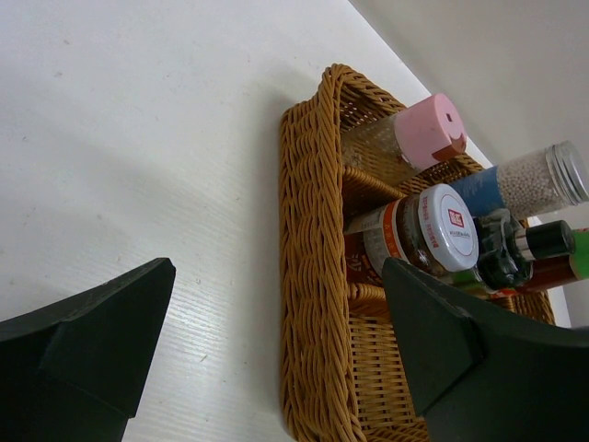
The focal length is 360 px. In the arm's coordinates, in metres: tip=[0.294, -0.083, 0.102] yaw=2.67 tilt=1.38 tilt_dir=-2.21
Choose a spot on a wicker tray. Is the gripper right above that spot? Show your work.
Wicker tray: pixel (344, 391)
Spot straight below the gripper: (180, 303)
Error right in the picture ≈ 0.071 m
Error up in the picture ≈ -0.048 m
Picture right, in the arm's axes = (cos(yaw), sin(yaw)) = (cos(2.67), sin(2.67)) = (-0.891, 0.454)
Picture up, in the arm's axes = (-sin(yaw), cos(yaw)) = (-0.454, -0.891)
Move = error right * picture right + error up * picture up = 0.071 * (-0.891, 0.454) + (-0.048) * (-0.454, -0.891) = (-0.041, 0.075) m
New position = tip + move = (0.294, -0.083) + (-0.041, 0.075) = (0.253, -0.008) m
Distance to move = sqrt((-0.041)^2 + 0.075^2) = 0.085 m
Lined up (within 0.02 m)? 0.085 >= 0.02, so no
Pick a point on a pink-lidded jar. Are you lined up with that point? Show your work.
Pink-lidded jar: pixel (401, 145)
Spot straight below the gripper: (180, 303)
Error right in the picture ≈ 0.110 m
Error up in the picture ≈ 0.114 m
Picture right, in the arm's axes = (cos(yaw), sin(yaw)) = (cos(2.67), sin(2.67)) = (-0.891, 0.454)
Picture up, in the arm's axes = (-sin(yaw), cos(yaw)) = (-0.454, -0.891)
Move = error right * picture right + error up * picture up = 0.110 * (-0.891, 0.454) + 0.114 * (-0.454, -0.891) = (-0.150, -0.052) m
New position = tip + move = (0.294, -0.083) + (-0.150, -0.052) = (0.144, -0.135) m
Distance to move = sqrt((-0.150)^2 + (-0.052)^2) = 0.159 m
Lined up (within 0.02 m)? 0.159 >= 0.02, so no
